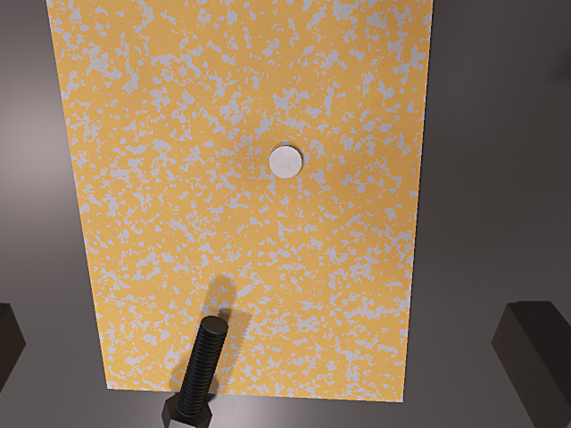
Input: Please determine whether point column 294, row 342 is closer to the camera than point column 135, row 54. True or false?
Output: false
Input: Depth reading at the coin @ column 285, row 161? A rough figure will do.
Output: around 292 mm
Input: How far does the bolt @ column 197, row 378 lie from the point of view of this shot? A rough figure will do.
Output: around 319 mm
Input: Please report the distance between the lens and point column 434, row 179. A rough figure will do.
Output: around 293 mm
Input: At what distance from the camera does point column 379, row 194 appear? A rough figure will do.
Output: around 297 mm
